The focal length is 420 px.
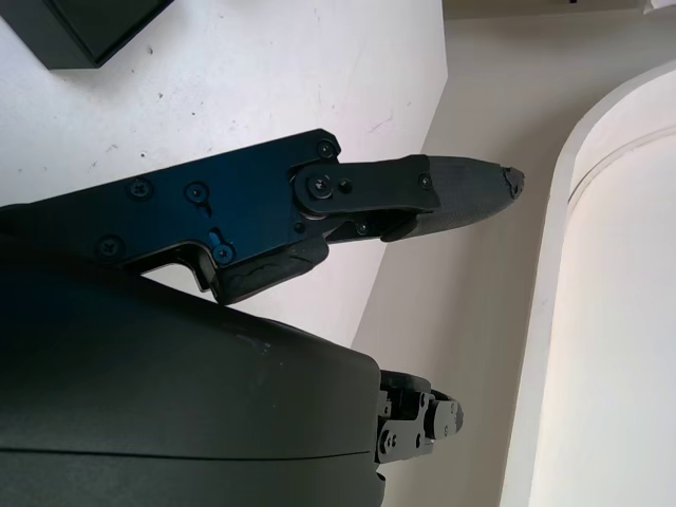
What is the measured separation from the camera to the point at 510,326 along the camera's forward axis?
76.5cm

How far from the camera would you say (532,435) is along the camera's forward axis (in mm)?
526

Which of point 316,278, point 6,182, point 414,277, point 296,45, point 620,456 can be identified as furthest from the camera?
point 414,277

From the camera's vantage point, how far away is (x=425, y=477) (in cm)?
68.0

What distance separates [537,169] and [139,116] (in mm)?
875

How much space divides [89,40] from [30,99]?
0.155 feet

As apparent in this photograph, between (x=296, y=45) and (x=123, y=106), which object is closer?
(x=123, y=106)

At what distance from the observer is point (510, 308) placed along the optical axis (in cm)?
78.3

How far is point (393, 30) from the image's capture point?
612 mm

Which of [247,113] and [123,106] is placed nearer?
[123,106]

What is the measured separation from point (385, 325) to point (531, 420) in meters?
0.349

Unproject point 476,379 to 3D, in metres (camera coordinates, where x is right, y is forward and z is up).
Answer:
(0.231, 0.735, -0.223)

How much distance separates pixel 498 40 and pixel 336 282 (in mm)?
980

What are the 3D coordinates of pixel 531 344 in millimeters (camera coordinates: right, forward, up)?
(260, 582, -128)

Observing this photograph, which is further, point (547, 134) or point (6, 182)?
point (547, 134)

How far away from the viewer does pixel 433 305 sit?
830 mm

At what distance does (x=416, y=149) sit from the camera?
838mm

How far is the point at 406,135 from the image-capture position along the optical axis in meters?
0.760

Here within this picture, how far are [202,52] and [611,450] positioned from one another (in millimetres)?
746

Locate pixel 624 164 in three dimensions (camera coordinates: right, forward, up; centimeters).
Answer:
(58.0, 85.8, 18.8)

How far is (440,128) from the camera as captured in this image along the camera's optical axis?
1074 mm

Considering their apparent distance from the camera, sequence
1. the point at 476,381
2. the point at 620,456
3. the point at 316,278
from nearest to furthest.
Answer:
the point at 316,278 < the point at 620,456 < the point at 476,381

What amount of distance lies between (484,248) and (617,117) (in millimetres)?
354
